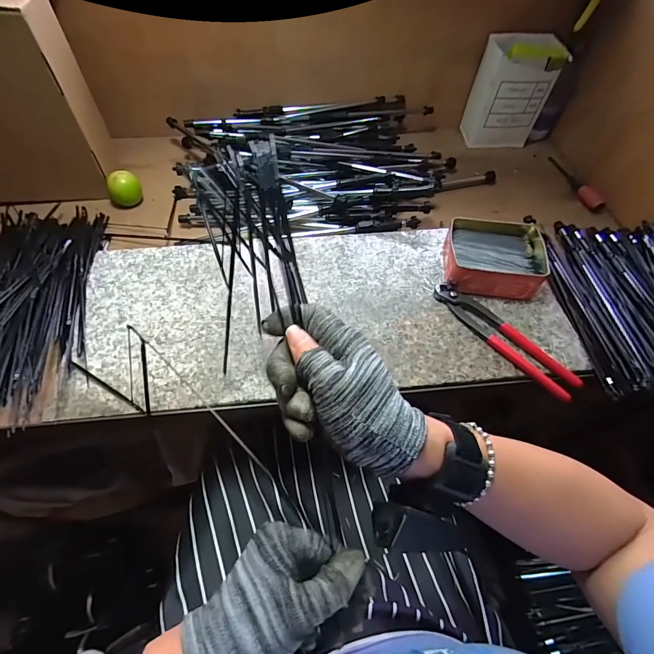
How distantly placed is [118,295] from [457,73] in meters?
0.72

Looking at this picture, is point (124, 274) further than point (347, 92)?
No

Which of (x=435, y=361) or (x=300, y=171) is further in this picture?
(x=300, y=171)

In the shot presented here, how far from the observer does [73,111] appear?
0.51 m

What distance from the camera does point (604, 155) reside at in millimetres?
632

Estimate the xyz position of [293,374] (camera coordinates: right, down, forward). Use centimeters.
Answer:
(-2.2, 3.2, 24.5)

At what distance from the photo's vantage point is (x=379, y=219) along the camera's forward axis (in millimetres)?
578

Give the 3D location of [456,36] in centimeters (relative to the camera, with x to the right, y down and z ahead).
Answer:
(23.1, -52.1, 65.6)

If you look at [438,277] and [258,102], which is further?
[258,102]

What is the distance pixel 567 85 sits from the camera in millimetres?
679

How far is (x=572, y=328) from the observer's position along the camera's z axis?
470 millimetres

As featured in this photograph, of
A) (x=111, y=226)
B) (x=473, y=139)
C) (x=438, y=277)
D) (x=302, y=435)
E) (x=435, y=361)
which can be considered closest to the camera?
(x=302, y=435)

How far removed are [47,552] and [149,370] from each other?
2.518 feet

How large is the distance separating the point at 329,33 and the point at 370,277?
529 millimetres

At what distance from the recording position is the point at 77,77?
0.53 metres

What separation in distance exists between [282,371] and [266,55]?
0.74 metres

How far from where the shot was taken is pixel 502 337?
0.46m

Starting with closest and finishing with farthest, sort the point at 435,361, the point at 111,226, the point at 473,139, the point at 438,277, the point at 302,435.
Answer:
the point at 302,435
the point at 435,361
the point at 438,277
the point at 111,226
the point at 473,139

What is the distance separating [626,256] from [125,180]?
790 mm

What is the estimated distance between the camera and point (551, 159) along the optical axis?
70.6 cm

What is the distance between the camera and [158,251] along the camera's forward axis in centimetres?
53.8

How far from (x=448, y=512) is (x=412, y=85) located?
76.3cm

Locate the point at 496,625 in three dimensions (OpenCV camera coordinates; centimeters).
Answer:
(18.3, 32.2, 39.5)
